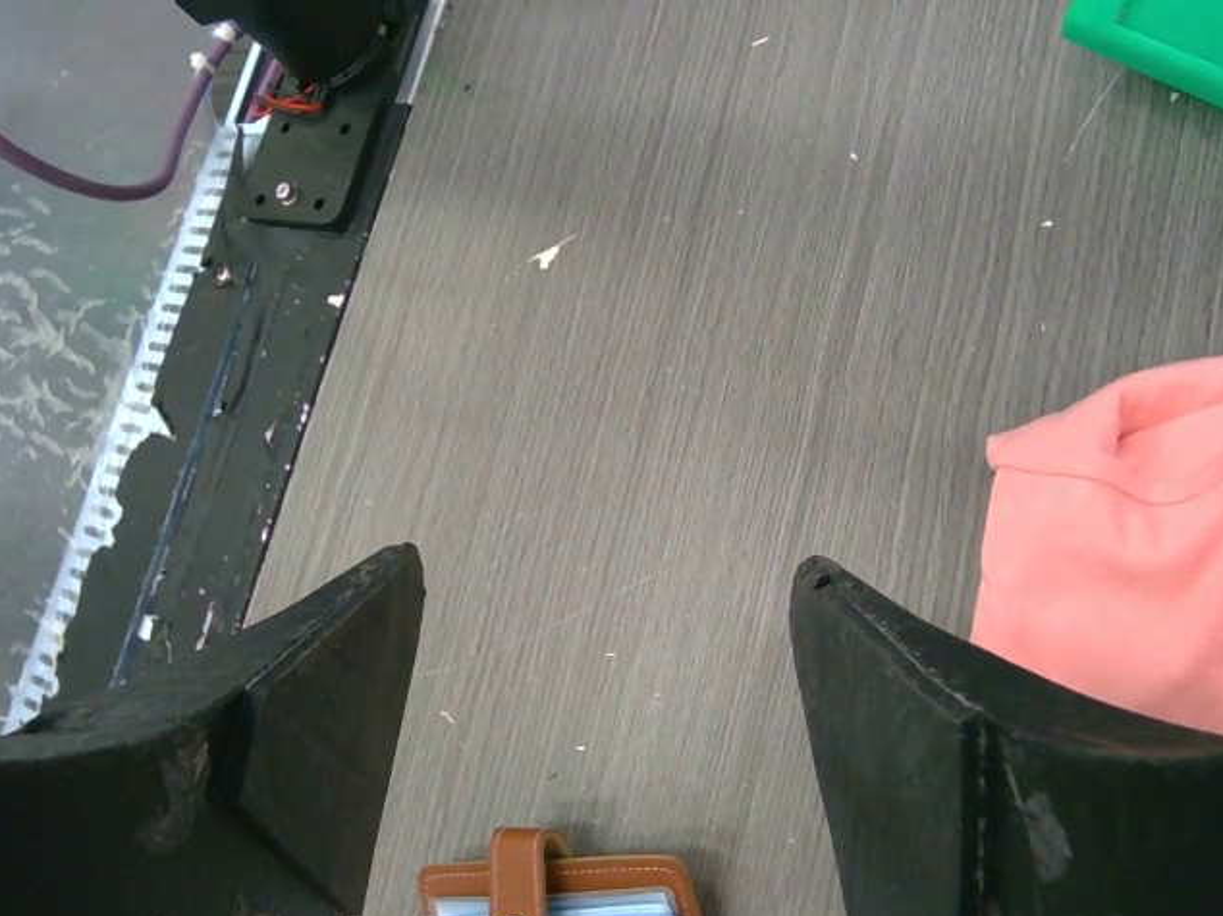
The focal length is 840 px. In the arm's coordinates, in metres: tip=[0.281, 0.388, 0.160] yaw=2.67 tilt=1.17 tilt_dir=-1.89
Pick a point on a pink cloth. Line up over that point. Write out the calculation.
Pink cloth: at (1216, 544)
Going straight down, the gripper lands at: (752, 634)
Gap right in the picture ≈ 0.128 m
Gap up in the picture ≈ 0.016 m
Picture right, in the arm's axes = (cos(yaw), sin(yaw)) = (cos(2.67), sin(2.67)) = (-0.891, 0.454)
Picture up, in the arm's axes = (-sin(yaw), cos(yaw)) = (-0.454, -0.891)
Move = gap right * picture right + gap up * picture up = 0.128 * (-0.891, 0.454) + 0.016 * (-0.454, -0.891) = (-0.121, 0.044) m
Goal = tip + move = (0.281, 0.388) + (-0.121, 0.044) = (0.160, 0.432) m
Length of the move = sqrt((-0.121)^2 + 0.044^2) = 0.129 m
Already lined up (within 0.02 m)? 0.129 >= 0.02, so no
